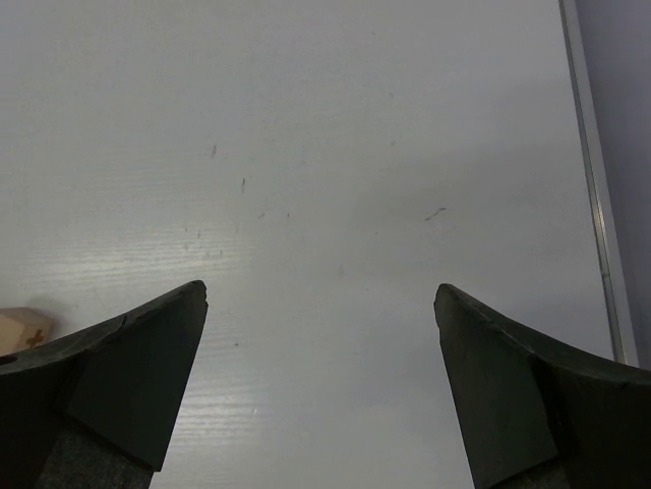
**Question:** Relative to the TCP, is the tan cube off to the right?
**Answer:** no

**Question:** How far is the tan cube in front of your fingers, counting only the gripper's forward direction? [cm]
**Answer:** 4.6 centimetres

